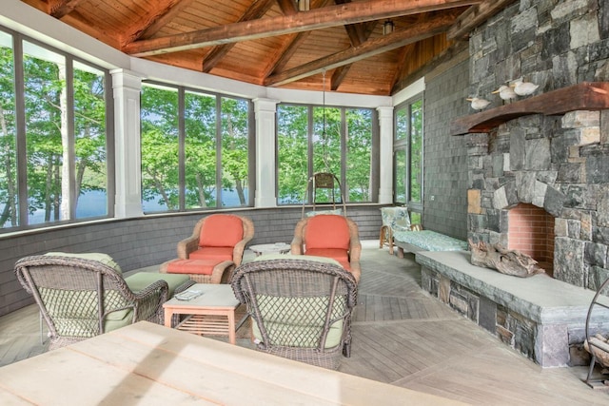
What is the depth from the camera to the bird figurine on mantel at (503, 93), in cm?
429.7
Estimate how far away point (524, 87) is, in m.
4.035
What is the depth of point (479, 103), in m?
4.902
